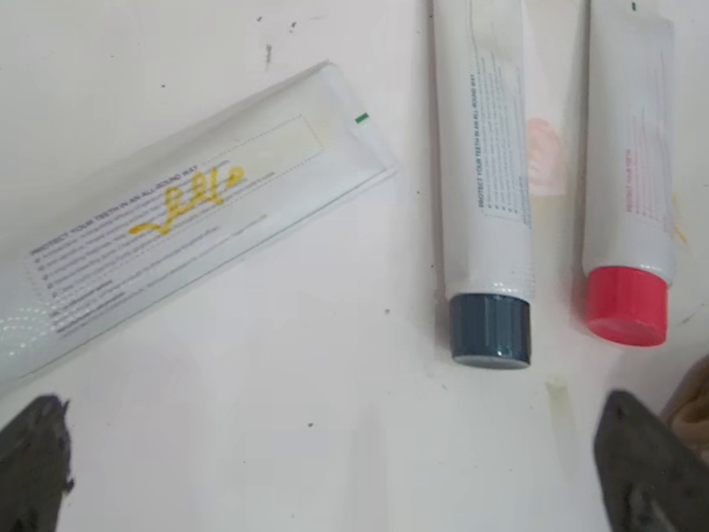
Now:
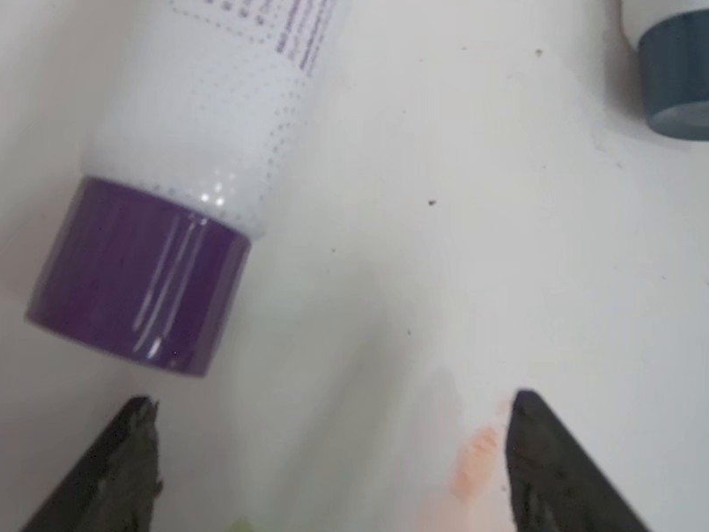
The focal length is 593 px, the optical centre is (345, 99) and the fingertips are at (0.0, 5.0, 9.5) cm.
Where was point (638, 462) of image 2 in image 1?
out of view
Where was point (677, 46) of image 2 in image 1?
[461, 314]
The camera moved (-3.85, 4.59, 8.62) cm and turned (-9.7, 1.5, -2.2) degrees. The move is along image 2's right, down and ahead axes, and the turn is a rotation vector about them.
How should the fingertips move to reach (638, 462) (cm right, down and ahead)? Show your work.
Same point in image 1: out of view, so can't triangulate
Estimated depth ≈ 12.5 cm
Right of the camera ≈ 6.2 cm
Down from the camera ≈ 7.2 cm
From the fingertips = (right, down, depth) - fingertips = (6.2, 7.2, 12.5) - (0.0, 5.0, 9.5) = (6.2, 2.2, 3.0) cm
Between the fingers? no
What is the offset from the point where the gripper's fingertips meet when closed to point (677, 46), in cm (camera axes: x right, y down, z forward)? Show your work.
Same point in image 1: (461, 314)
Lens distortion: small
With the camera's turn undone = (461, 314) rotated by (9.7, -1.5, 2.2) degrees = (434, 209)
Disparity in x = 434 - 677 = -243 px
Pixels from centre = 434 - 345 = 89 px
Depth = (focal length · move right - pixels from centre · move ahead) / disparity = (593 · (-3.85) - 89 · 8.62) / (-243) = (-2283.05 - 767.18) / (-243) = -3050.23 / (-243) = 12.6 cm
Right of the camera = (x - centre x) · depth / focal length = (677 - 345) · 12.6 / 593 = 7.1 cm
Down from the camera = (y - centre y) · depth / focal length = (46 - 99) · 12.6 / 593 = -1.1 cm
From the fingertips = (right, down, depth) - fingertips = (7.1, -1.1, 12.6) - (0.0, 5.0, 9.5) = (7.1, -6.1, 3.1) cm
Between the fingers? no
